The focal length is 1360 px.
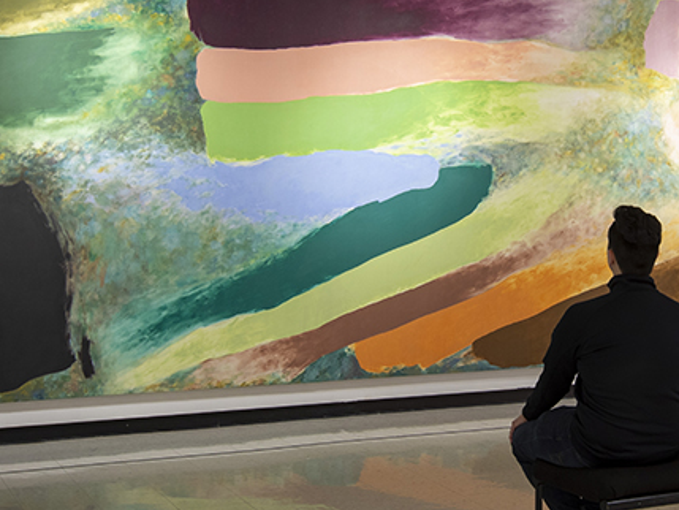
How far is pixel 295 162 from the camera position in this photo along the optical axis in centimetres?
835

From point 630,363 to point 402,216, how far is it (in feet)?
13.4

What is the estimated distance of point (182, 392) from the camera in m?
8.27

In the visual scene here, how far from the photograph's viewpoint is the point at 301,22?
8.34 meters

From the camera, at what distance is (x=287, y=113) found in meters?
8.32

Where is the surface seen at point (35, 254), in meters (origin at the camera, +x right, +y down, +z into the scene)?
(-1.66, -0.01, 7.90)

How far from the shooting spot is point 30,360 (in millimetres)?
7938

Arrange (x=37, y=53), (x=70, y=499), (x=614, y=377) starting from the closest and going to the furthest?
1. (x=614, y=377)
2. (x=70, y=499)
3. (x=37, y=53)

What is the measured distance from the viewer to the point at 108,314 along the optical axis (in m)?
8.05

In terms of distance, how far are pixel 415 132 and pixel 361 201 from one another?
56 cm

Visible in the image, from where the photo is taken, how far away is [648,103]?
29.9ft

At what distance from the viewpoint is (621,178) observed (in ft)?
29.7

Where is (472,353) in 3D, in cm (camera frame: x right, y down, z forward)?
(86, 64, 876)

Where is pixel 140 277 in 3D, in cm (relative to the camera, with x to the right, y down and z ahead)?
(-112, 13, 810)

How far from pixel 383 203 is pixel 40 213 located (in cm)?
202

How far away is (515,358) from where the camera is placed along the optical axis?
349 inches

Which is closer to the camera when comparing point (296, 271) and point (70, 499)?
point (70, 499)

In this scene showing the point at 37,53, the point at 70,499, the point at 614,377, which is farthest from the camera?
the point at 37,53

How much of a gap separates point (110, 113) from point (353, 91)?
1460 millimetres

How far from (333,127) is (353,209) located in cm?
52

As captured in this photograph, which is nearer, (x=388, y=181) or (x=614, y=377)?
(x=614, y=377)

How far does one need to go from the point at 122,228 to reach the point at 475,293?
2.24 meters

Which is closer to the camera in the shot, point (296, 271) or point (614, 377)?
point (614, 377)
